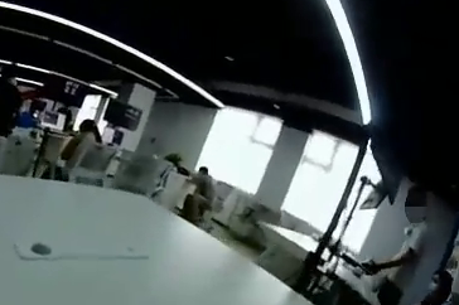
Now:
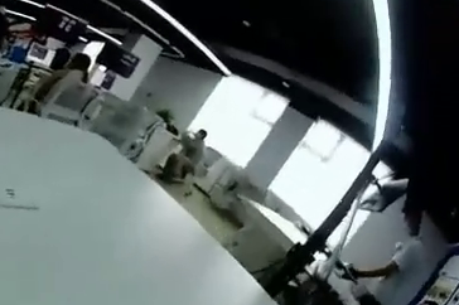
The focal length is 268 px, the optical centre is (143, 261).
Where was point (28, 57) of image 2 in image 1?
[42, 123]
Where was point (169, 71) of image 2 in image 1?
[167, 114]
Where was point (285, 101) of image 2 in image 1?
[279, 121]
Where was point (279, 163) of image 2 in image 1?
[286, 182]
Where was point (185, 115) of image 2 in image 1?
[191, 154]
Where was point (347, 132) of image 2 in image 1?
[342, 138]
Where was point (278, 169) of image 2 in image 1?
[286, 188]
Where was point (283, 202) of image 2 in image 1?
[297, 219]
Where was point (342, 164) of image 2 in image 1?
[342, 169]
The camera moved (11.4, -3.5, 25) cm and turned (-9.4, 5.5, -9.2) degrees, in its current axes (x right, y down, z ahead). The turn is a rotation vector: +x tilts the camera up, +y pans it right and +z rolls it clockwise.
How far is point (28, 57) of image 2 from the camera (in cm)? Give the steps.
Same point in image 1: (42, 123)
Lens distortion: too large to triangulate
Estimated depth ≈ 214.0 cm
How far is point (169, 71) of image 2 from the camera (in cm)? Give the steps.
Same point in image 1: (167, 114)
Lens distortion: too large to triangulate
Estimated depth ≈ 520.0 cm
